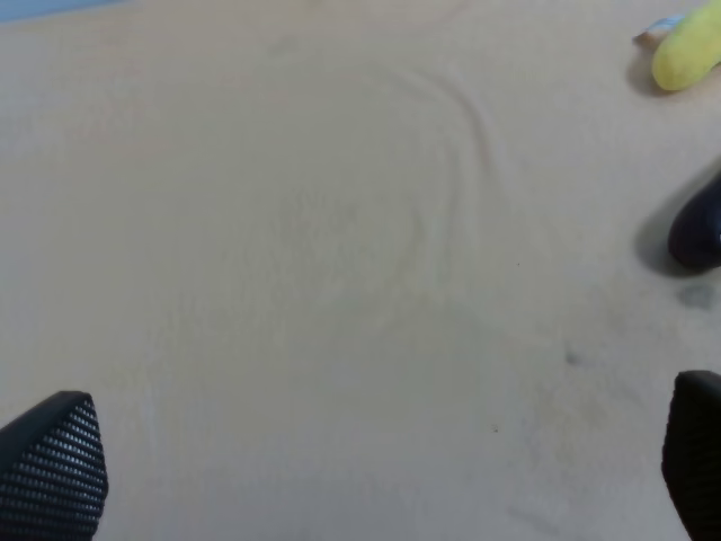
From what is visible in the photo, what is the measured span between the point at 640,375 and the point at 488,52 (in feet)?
0.964

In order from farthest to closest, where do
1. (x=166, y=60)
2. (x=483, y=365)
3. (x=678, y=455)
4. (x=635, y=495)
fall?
(x=166, y=60), (x=483, y=365), (x=635, y=495), (x=678, y=455)

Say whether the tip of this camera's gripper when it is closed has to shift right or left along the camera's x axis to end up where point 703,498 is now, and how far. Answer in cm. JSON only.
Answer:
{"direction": "right", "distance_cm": 5.0}

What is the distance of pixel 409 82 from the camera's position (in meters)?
0.540

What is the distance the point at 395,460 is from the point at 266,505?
0.234ft

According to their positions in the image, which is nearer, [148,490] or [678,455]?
[678,455]

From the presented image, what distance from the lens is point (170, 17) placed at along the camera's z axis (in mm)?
596

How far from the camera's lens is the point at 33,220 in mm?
469

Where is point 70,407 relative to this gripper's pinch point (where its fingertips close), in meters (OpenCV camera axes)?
(-0.050, -0.007, -0.011)

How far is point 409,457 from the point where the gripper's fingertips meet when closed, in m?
0.260

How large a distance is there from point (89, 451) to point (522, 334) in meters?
0.326

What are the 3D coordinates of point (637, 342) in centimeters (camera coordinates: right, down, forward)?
(16.0, 4.1, 40.5)

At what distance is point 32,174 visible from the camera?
1.621 feet

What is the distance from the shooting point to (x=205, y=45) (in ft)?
1.878

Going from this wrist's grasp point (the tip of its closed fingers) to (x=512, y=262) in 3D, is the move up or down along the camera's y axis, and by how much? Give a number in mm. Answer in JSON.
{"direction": "up", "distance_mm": 34}

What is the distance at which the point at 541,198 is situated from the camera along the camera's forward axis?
469 mm

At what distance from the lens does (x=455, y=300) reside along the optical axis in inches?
16.72

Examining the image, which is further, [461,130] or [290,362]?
[461,130]

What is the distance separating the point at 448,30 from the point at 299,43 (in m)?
0.125

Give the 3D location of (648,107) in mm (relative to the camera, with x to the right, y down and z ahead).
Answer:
(212, -122, 516)

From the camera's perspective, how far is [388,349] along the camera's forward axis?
0.406 m

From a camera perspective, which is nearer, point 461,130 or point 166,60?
point 461,130

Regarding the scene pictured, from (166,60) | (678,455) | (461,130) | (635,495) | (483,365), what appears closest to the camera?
(678,455)

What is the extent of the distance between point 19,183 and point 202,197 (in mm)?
131

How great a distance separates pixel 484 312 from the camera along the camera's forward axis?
1.374ft

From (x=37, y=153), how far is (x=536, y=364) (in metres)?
0.380

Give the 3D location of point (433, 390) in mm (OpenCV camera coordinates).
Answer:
(39, 68, 391)
